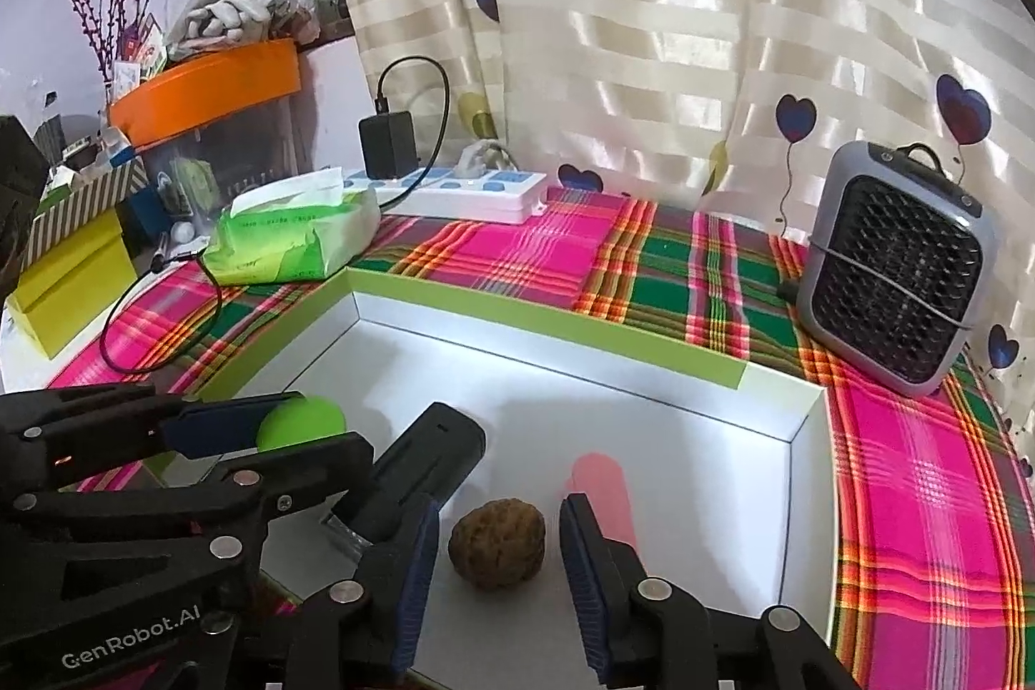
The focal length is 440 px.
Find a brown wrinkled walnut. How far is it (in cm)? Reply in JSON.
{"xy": [499, 541], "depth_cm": 12.3}
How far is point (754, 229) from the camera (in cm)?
34.9
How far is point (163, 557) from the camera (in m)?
0.063
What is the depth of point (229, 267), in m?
0.288
